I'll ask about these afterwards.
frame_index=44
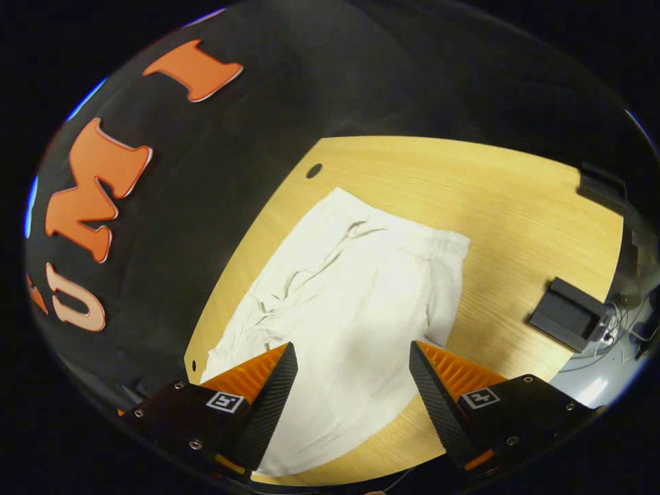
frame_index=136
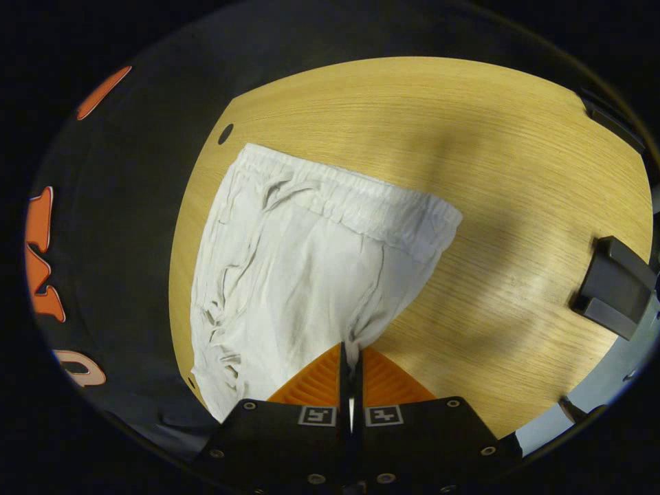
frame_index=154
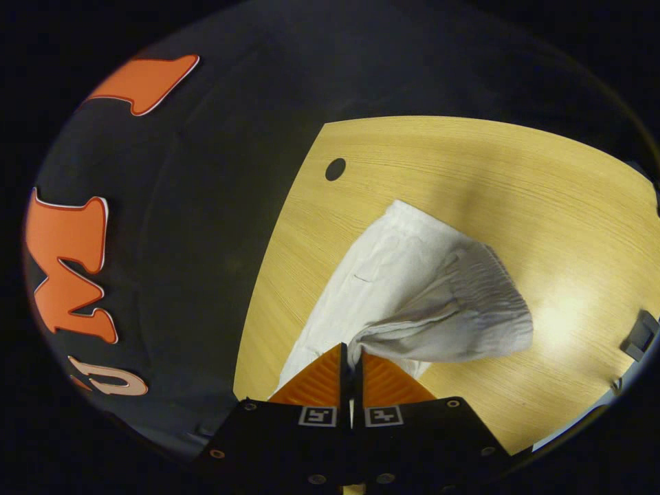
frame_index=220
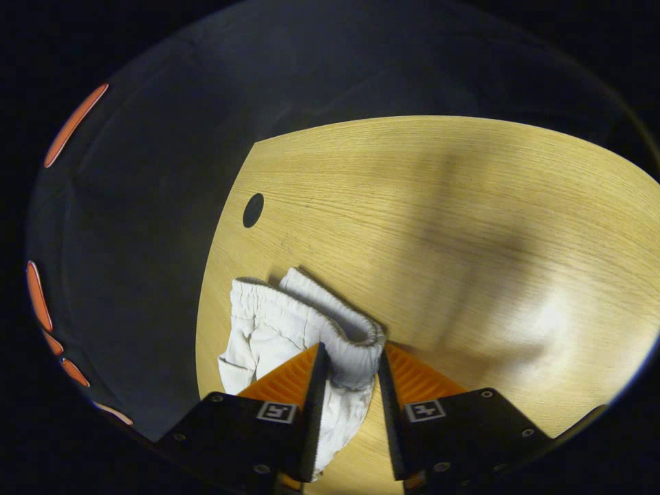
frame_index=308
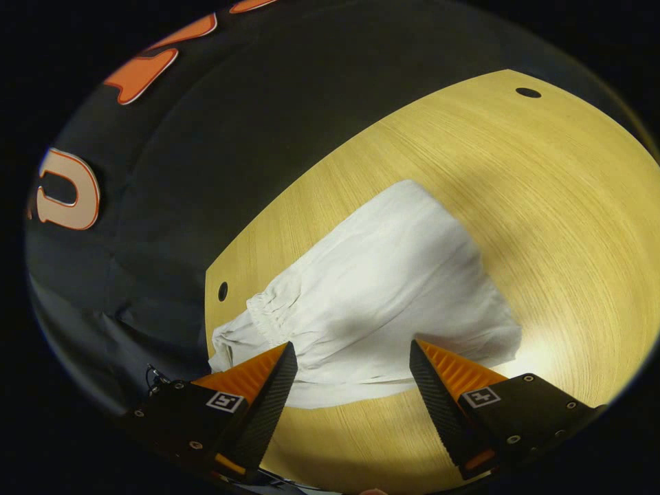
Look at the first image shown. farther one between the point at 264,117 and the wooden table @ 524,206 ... The point at 264,117
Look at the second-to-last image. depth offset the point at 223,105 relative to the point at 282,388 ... 23 cm
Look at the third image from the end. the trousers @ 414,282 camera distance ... 25 cm
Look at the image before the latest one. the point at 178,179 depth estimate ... 32 cm
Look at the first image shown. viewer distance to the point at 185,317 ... 61 cm
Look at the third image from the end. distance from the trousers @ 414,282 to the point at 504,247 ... 12 cm
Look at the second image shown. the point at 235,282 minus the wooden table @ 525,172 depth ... 15 cm
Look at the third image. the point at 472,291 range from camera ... 18 cm
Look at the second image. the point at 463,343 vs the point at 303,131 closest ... The point at 463,343
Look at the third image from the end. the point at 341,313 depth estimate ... 32 cm
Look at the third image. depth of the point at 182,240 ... 38 cm
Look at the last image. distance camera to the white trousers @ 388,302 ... 20 cm
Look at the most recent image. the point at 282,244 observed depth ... 42 cm
